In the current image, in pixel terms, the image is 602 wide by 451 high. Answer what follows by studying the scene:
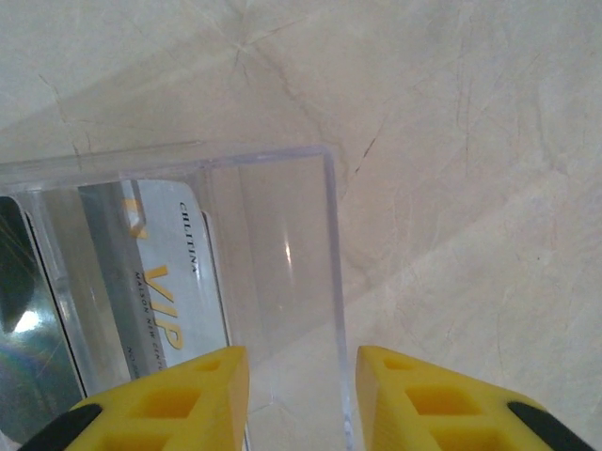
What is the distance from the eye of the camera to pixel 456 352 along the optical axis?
0.730 feet

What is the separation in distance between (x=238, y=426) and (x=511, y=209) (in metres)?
0.195

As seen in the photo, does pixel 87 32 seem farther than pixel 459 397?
Yes

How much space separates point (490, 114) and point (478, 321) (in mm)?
121

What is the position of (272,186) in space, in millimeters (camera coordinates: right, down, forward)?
(-10, -17, 154)

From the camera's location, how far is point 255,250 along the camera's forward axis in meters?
0.158

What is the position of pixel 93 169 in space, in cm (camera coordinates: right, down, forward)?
(-6.9, -1.9, 12.4)

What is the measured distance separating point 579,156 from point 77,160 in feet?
0.870

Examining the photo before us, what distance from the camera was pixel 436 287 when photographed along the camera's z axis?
0.666 feet

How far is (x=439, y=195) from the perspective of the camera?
0.188 metres

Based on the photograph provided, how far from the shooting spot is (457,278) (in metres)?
0.207

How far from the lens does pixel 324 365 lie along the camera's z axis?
0.187 m

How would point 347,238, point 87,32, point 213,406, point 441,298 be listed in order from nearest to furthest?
point 213,406 → point 87,32 → point 347,238 → point 441,298

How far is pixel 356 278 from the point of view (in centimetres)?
18.1

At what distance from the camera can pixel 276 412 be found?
0.599 feet

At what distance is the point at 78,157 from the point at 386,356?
11.7 centimetres

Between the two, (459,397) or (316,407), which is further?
(316,407)
